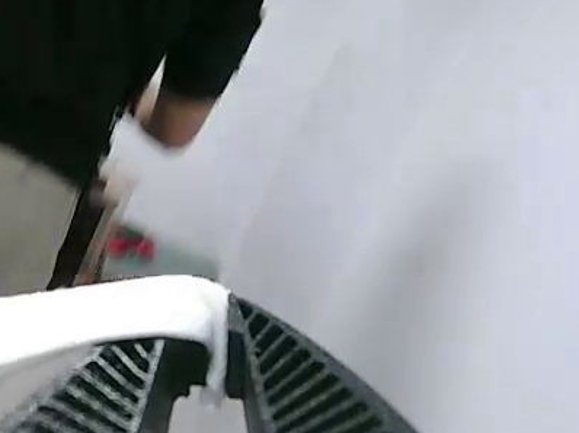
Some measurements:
Q1. So is the spot at pixel <101, 106> further from the camera than 60 centimeters, would you say? Reply YES or NO.
A1. YES.

Q2. How far does the spot at pixel <569, 45> lie from the point of view of this shot, in centimeters?
A2. 67.8 centimeters.

Q3. From where the camera sits, does the spot at pixel <506, 378> lie nearer than the spot at pixel <140, 34>? Reply YES or NO.
A3. YES.

Q4. Please tell me the depth of the spot at pixel <54, 409> as seen from the camera. (Unit: centimeters)
A4. 9.5 centimeters.

Q5. From the spot at pixel <506, 378>, how far is the spot at pixel <101, 106>, in centimeters?
A5. 52.4 centimeters.

Q6. Say whether the spot at pixel <9, 164> sits closer to the lens than the spot at pixel <90, 397> does. Reply YES or NO.
A6. NO.

Q7. Give me the direct distance from the spot at pixel <90, 397> to the spot at pixel <54, 409>. (Unit: centimeters)
A7. 0.5 centimeters.

